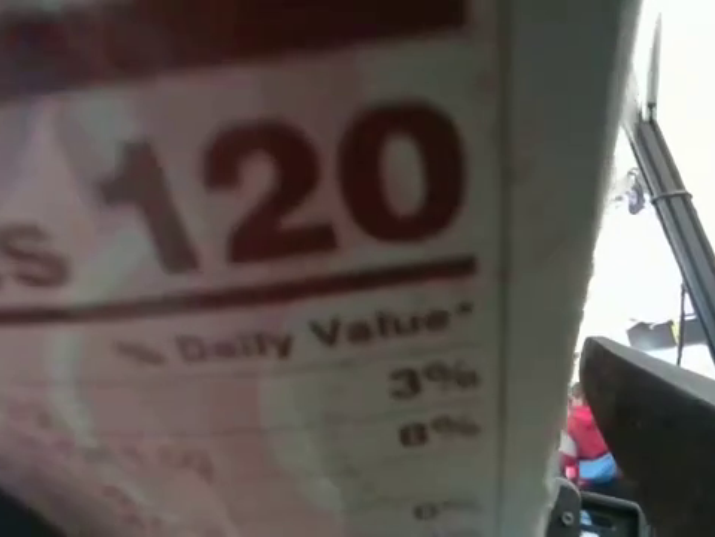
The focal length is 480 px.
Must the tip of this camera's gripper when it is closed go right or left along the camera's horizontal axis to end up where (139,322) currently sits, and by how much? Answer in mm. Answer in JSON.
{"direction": "left", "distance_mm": 39}

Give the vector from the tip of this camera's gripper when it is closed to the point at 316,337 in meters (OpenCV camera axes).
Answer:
(-0.020, -0.013, -0.055)

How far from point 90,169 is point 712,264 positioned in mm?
728

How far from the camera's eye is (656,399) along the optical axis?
0.255ft

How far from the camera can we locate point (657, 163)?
2.124 feet

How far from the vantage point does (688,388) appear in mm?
73

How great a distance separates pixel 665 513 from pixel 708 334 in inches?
25.54

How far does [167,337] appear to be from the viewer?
2.09 inches

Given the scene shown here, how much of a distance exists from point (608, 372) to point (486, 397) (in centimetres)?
4.6

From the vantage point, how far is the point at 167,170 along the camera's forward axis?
1.86 inches

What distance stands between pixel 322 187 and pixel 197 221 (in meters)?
0.013

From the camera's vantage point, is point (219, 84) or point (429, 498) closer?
point (219, 84)

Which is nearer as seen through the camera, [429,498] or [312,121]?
[312,121]

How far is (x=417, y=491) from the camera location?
66 mm

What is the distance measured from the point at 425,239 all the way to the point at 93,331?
37 millimetres

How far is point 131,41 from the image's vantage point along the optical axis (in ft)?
0.145

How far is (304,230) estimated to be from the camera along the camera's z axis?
49 mm

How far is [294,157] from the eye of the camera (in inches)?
1.84

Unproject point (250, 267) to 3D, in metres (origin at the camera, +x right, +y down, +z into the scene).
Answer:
(-0.011, 0.000, 0.050)

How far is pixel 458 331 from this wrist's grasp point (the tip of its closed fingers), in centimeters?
5.6

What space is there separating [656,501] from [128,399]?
0.084 m

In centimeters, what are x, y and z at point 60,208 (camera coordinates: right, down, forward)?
(-2.9, -0.6, 4.8)

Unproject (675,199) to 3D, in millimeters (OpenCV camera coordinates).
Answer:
(427, -93, 624)

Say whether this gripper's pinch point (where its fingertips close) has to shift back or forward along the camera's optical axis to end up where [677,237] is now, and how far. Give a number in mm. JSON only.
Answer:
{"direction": "forward", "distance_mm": 510}
